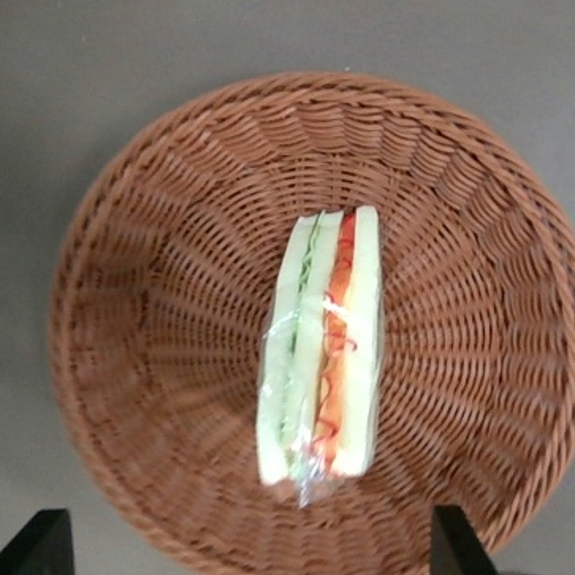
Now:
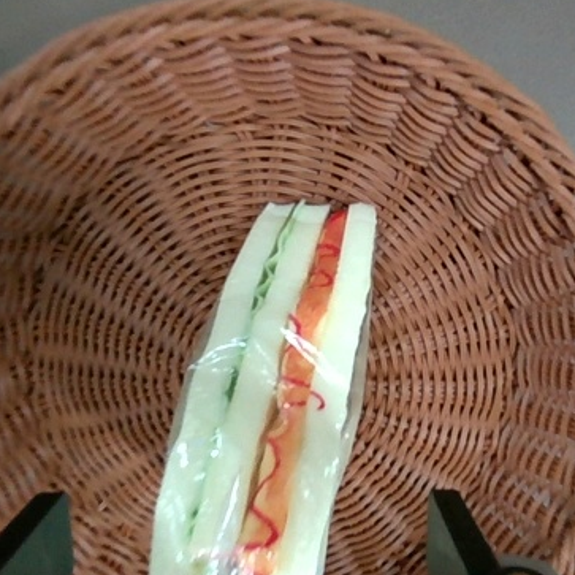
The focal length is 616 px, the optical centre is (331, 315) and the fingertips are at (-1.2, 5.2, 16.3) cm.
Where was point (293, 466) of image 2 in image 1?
[341, 386]
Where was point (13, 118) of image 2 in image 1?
[118, 190]
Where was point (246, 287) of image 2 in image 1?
[292, 278]
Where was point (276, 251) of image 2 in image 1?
[309, 250]
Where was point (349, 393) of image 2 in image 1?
[372, 338]
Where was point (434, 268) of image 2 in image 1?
[428, 243]
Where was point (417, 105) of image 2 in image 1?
[392, 130]
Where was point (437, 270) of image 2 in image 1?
[431, 244]
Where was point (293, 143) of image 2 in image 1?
[310, 170]
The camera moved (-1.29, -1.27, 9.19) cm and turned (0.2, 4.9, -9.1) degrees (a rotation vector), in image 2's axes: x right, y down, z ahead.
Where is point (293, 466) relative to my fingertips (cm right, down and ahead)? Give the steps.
In image 1: (341, 386)
Lens distortion: small
With the camera's turn undone = (341, 386) rotated by (-0.2, -4.9, 9.1) degrees = (277, 385)
Parallax in y = 385 - 466 = -81 px
Pixels from centre = 385 - 315 = 70 px
Depth = (focal length * move down - pixels from centre * move ahead) / parallax = (616 * (-1.27) - 70 * 9.19) / (-81) = (-782.32 - 643.3) / (-81) = -1425.62 / (-81) = 17.6 cm
Right of the camera = (x - centre x) * depth / focal length = (293 - 331) * 17.6 / 616 = -1.1 cm
Down from the camera = (y - centre y) * depth / focal length = (466 - 315) * 17.6 / 616 = 4.3 cm
Offset = (right, down, depth) - fingertips = (-1.1, 4.3, 17.6) - (-1.2, 5.2, 16.3) = (0.1, -0.9, 1.3) cm
Is that point where the fingertips would close? maybe
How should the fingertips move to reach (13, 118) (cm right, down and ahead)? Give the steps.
In image 1: (118, 190)
Lens distortion: small
With the camera's turn undone = (118, 190) rotated by (-0.2, -4.9, 9.1) degrees = (81, 151)
Parallax in x = 81 - 13 = 68 px
Pixels from centre = 81 - 331 = -250 px
Depth = (focal length * move right - pixels from centre * move ahead) / parallax = (616 * (-1.29) - (-250) * 9.19) / 68 = (-794.64 - (-2297.5)) / 68 = 1502.86 / 68 = 22.1 cm
Right of the camera: about -11.5 cm
Down from the camera: about -7.2 cm
Offset = (right, down, depth) - fingertips = (-11.5, -7.2, 22.1) - (-1.2, 5.2, 16.3) = (-10.3, -12.4, 5.8) cm
Is that point where the fingertips would close? no
